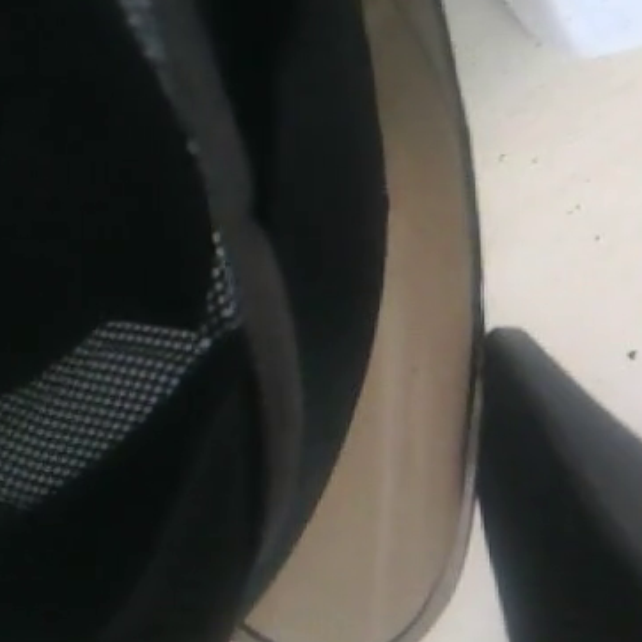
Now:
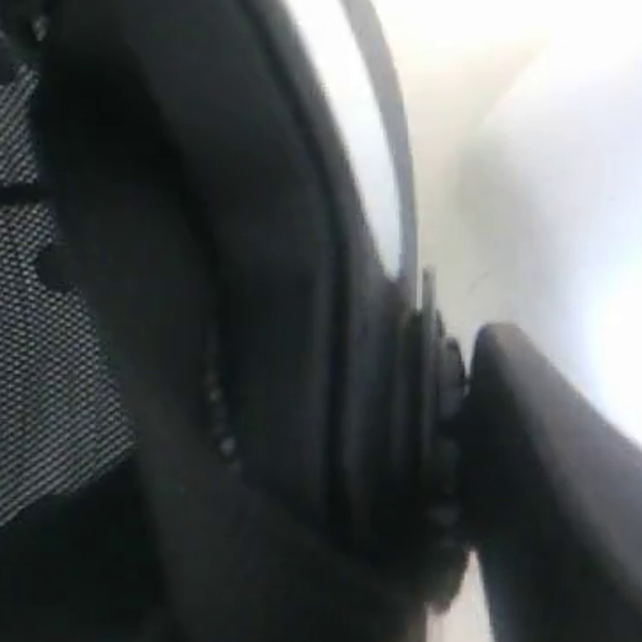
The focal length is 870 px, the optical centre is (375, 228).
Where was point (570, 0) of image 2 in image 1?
out of view
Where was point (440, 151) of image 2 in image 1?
out of view
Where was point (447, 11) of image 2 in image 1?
out of view
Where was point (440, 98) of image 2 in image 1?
out of view
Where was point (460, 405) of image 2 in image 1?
on the gripper
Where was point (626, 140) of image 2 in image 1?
out of view
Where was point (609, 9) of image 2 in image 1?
out of view
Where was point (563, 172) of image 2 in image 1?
out of view
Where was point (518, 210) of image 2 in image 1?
out of view
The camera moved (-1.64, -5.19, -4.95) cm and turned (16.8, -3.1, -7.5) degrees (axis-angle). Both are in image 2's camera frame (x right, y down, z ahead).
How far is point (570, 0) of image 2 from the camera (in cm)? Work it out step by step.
In image 1: out of view, so can't triangulate
Depth by eye ≈ 31.3 cm
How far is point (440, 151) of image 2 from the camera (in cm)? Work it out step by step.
In image 1: out of view, so can't triangulate
Depth by eye ≈ 29.7 cm
